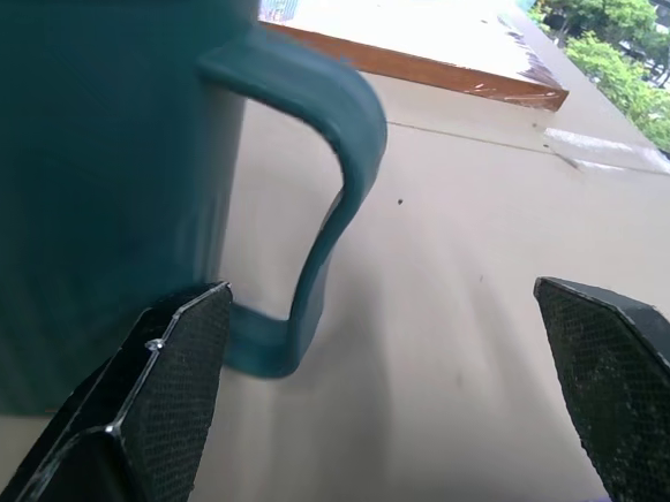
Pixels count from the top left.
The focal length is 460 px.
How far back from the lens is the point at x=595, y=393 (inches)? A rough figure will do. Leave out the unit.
3
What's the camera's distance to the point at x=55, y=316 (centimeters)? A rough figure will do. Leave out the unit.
8
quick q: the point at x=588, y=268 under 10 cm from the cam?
no
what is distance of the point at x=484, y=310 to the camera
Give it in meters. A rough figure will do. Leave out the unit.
0.17
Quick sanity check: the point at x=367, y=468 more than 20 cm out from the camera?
no
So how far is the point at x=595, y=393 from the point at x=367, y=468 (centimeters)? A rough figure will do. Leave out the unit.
6
